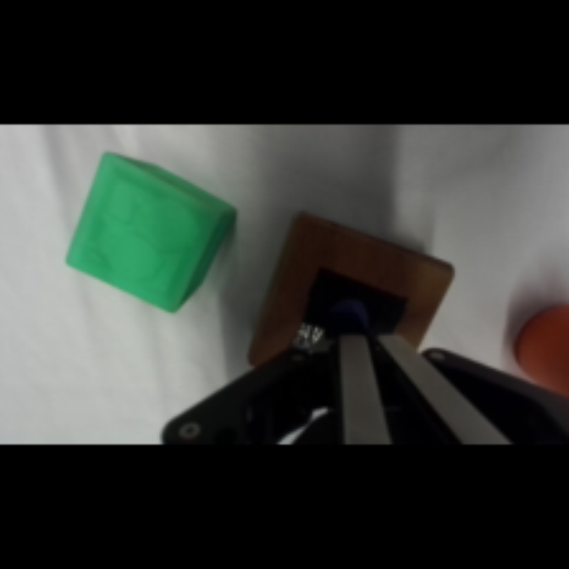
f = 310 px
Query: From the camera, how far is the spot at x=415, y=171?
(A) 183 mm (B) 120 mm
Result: A
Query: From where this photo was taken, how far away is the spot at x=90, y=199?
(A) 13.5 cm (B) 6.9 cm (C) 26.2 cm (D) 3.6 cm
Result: A
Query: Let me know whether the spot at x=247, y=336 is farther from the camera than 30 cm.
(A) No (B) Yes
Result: A
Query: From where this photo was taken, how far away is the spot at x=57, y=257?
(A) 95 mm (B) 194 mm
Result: B
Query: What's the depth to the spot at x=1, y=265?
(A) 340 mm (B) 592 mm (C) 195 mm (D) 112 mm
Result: C
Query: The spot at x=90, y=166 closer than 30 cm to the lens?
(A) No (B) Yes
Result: B
